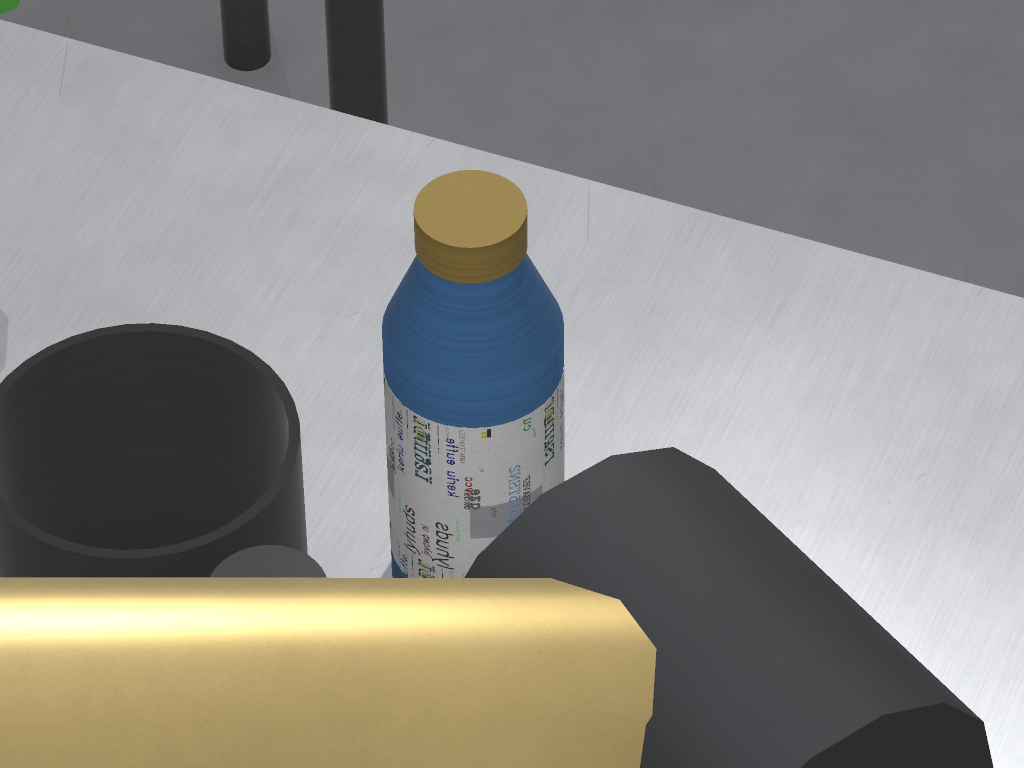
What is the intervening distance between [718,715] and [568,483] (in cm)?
6.6

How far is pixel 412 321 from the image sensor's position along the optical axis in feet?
3.93

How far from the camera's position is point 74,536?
126.3 cm

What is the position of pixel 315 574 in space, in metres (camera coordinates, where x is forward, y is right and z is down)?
(1.107, -0.048, 0.047)

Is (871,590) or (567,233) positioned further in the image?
(567,233)

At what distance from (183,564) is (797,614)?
1.008 feet

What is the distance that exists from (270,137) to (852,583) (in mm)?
257

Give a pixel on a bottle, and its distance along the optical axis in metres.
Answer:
(469, 378), 1.197 metres

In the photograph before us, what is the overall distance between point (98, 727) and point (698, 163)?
1771mm

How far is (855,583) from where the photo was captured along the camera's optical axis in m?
1.28

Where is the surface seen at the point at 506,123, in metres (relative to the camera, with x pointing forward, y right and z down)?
(2.607, -0.003, -0.151)

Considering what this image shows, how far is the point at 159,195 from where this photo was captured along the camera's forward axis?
1398 millimetres

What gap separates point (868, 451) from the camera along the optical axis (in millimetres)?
1319

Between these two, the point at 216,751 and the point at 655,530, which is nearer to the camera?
the point at 216,751

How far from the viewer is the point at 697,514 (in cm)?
91.1

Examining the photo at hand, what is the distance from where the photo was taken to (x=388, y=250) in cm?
138.0

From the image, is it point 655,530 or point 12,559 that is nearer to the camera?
point 655,530

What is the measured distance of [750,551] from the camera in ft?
2.97
